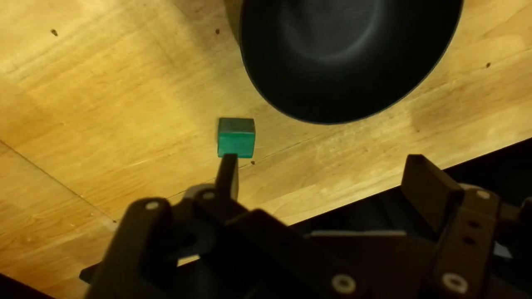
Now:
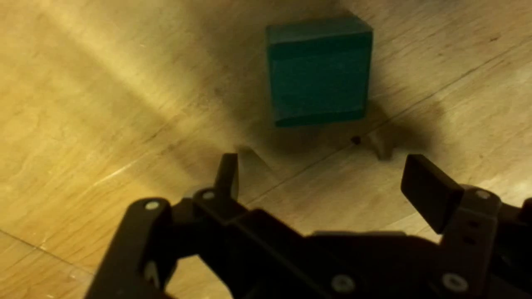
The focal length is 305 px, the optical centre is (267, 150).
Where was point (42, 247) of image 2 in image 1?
[81, 195]
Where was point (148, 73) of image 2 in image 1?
[166, 126]
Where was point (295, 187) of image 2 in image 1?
hidden
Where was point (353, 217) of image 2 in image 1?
[249, 195]
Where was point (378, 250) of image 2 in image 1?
on the gripper
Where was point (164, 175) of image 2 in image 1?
[162, 167]
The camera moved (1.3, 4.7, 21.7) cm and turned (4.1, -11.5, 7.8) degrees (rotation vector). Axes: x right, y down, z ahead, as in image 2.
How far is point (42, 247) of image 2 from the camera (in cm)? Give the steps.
Match in image 1: (81, 195)
Lens distortion: small
Without the rotation = (81, 195) rotated by (-4.1, 11.5, -7.8) degrees = (163, 232)
Parallax in x = 163 - 42 = 121 px
Pixels from centre = 163 - 267 = -104 px
Depth = (focal length * move right - pixels from centre * move ahead) / parallax = (305 * 1.3 - (-104) * 21.7) / 121 = (396.5 - (-2256.8)) / 121 = 2653.3 / 121 = 21.9 cm
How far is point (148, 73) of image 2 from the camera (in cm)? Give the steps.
Match in image 1: (166, 126)
Lens distortion: small
Without the rotation = (166, 126) rotated by (-4.1, 11.5, -7.8) degrees = (230, 158)
Parallax in y = 158 - 73 = 85 px
Pixels from centre = 158 - 150 = 8 px
Depth = (focal length * move down - pixels from centre * move ahead) / parallax = (305 * 4.7 - 8 * 21.7) / 85 = (1433.5 - 173.6) / 85 = 1259.9 / 85 = 14.8 cm
